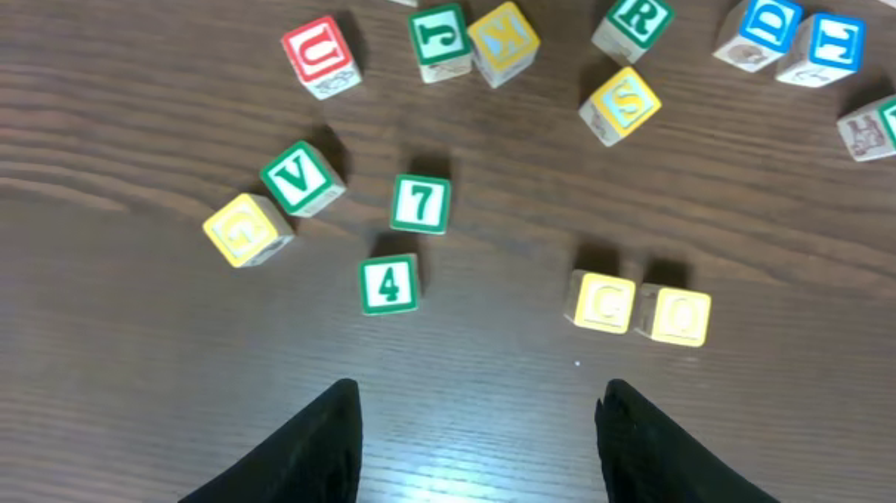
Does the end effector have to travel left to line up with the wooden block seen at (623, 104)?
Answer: no
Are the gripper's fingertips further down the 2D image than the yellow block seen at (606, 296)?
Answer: yes
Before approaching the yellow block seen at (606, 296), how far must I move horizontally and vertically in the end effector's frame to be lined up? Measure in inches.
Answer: right 2.9 in, down 2.9 in
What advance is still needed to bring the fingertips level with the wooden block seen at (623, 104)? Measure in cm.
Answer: 20.3 cm
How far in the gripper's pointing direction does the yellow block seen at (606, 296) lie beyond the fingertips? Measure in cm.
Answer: 15.4 cm
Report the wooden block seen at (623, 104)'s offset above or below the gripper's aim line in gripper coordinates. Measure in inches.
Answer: up 0.8 in
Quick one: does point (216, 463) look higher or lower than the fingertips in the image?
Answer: lower
